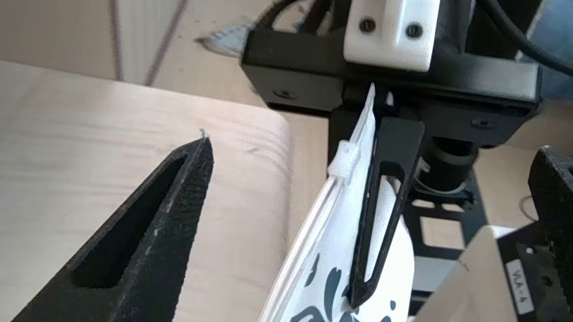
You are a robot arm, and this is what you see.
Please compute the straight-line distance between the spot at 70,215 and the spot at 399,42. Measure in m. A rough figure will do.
0.31 meters
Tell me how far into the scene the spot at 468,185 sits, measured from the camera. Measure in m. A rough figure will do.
0.66 meters
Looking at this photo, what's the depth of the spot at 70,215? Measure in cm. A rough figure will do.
38 centimeters
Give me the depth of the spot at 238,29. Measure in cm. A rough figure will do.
227 centimeters
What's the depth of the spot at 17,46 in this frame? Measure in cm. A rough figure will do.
48 centimeters
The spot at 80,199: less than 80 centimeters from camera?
yes
